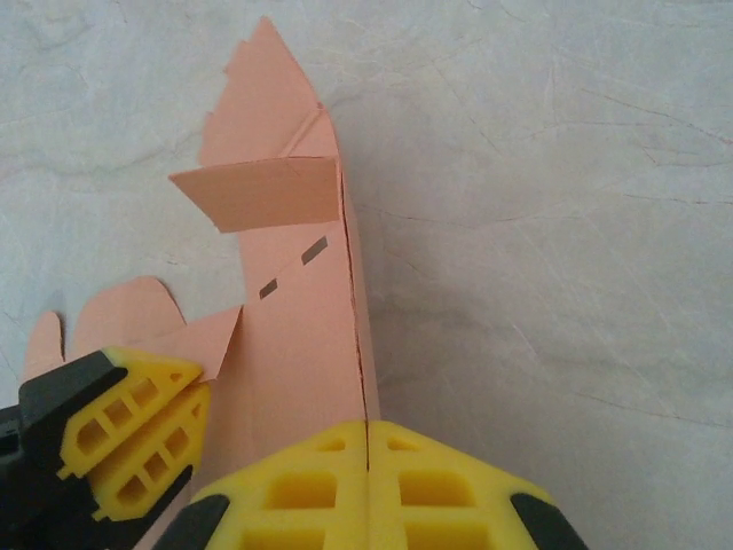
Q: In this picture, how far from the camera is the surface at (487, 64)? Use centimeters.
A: About 20.1 cm.
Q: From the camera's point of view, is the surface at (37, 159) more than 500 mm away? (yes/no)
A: No.
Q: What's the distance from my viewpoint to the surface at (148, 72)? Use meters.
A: About 0.302 m.
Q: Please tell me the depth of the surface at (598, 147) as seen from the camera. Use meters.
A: About 0.175 m.
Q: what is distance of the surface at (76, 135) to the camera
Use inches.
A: About 12.6 in.
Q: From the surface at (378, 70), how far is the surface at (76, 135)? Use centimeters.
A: About 23.5 cm.
